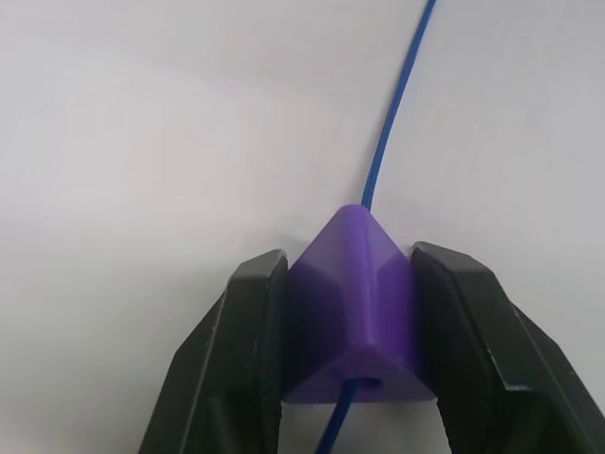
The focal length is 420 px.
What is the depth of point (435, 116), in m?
0.12
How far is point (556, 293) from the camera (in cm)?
10.1
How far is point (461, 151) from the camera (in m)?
0.12
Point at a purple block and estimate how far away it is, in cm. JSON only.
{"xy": [354, 311], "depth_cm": 7.0}
